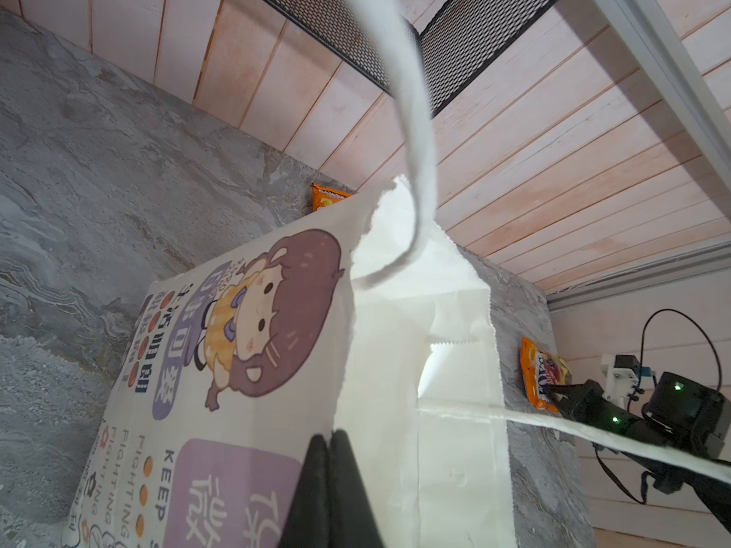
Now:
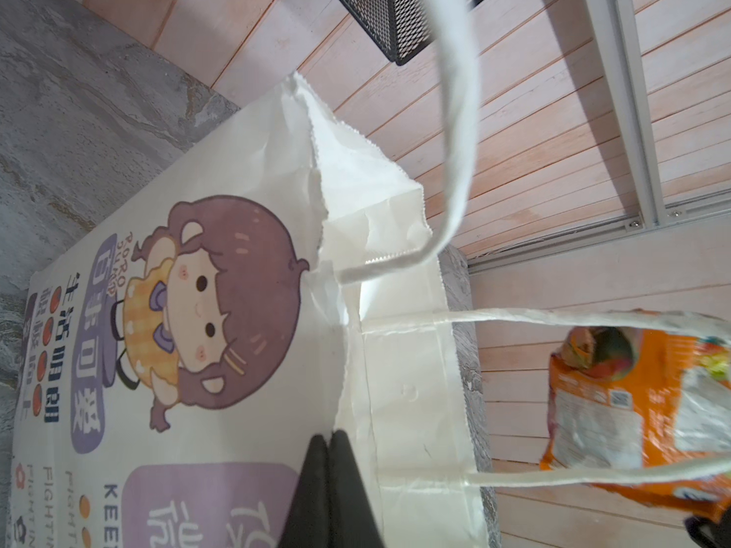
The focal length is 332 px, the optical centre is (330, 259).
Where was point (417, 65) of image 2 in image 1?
[462, 111]
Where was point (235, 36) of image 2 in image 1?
[301, 110]
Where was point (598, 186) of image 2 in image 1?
[694, 208]
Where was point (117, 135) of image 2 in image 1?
[212, 196]
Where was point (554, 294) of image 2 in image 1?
[658, 333]
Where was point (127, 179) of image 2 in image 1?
[218, 229]
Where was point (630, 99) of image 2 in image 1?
[703, 115]
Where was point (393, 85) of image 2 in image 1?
[440, 132]
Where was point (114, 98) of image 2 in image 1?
[211, 168]
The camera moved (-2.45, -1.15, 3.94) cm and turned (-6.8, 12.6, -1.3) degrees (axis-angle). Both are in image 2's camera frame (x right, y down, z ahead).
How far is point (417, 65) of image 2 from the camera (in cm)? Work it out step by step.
Same point in image 1: (462, 111)
Lens distortion: small, but non-square pixels can throw off triangulation
Depth by eye ≈ 39.7 cm
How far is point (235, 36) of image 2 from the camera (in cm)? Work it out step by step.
Same point in image 1: (301, 110)
Lens distortion: small, but non-square pixels can throw off triangulation
Depth by eye ≈ 36.4 cm
